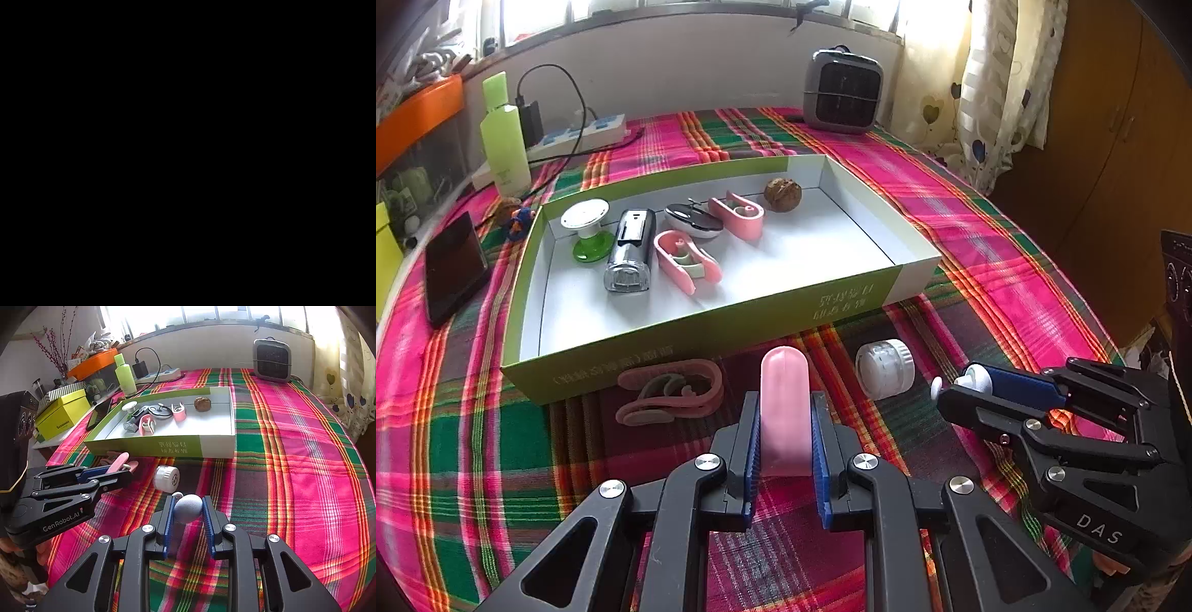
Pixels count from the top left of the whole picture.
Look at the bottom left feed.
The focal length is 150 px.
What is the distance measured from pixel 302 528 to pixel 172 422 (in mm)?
239

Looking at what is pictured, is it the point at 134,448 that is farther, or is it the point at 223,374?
the point at 223,374

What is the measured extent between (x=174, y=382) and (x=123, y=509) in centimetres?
41.1

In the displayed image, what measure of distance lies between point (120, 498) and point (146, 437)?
8.1cm

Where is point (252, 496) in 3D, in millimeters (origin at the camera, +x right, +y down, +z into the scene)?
(65, 37, 131)

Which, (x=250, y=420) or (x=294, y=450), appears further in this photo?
(x=250, y=420)

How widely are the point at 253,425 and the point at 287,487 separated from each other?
0.361ft

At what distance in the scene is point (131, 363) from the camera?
0.591 metres

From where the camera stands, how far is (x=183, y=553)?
0.107 m

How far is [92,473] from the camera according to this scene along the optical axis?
5.39 inches

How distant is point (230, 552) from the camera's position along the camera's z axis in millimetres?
63

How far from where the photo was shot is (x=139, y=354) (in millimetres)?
553

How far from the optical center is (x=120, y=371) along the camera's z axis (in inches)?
14.25

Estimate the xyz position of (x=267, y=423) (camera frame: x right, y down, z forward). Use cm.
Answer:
(12.5, -5.6, 19.9)

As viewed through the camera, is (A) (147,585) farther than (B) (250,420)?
No

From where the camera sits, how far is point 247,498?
0.130 meters

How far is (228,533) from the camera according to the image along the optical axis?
7.2 centimetres
